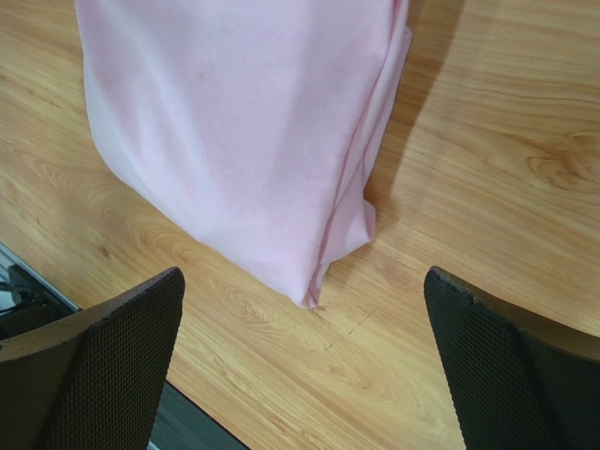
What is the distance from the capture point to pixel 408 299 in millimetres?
258

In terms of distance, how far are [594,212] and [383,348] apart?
15.4cm

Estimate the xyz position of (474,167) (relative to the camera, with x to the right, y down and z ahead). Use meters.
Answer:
(0.093, -0.030, 0.212)

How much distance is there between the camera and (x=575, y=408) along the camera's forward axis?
0.065 m

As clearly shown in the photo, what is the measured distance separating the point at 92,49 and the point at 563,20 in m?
0.265

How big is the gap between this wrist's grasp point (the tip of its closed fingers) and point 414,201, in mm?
112

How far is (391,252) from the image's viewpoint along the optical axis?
25.4 cm

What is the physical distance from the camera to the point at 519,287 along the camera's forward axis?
0.715 feet

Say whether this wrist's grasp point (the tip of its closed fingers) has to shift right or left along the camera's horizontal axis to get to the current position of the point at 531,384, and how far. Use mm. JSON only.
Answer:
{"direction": "right", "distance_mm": 43}

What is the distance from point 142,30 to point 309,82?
0.118 meters

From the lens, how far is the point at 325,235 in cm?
24.1

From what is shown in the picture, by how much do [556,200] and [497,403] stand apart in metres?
0.142

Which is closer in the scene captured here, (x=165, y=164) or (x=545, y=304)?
(x=545, y=304)

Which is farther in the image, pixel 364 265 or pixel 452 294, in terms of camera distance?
pixel 364 265

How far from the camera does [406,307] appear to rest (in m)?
0.260

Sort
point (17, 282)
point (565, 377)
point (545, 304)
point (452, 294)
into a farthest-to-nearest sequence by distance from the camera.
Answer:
point (17, 282)
point (545, 304)
point (452, 294)
point (565, 377)

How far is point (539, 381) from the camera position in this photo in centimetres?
7.5

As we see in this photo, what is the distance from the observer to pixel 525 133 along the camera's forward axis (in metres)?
0.194

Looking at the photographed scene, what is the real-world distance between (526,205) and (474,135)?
0.045 metres

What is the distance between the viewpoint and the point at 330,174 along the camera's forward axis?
219 mm

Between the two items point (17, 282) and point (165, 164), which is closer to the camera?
point (165, 164)

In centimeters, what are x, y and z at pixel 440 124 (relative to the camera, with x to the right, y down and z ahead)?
(7.6, -5.4, 21.4)

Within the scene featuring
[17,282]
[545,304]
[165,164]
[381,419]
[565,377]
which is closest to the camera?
[565,377]

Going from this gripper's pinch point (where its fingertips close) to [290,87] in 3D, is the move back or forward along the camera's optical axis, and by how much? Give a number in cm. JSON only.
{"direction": "forward", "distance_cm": 5.9}

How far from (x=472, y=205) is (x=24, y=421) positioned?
8.30 inches

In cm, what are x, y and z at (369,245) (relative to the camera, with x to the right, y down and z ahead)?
(4.5, 1.3, 26.0)

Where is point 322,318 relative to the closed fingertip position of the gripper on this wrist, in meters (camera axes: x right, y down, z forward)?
(0.014, 0.053, 0.152)
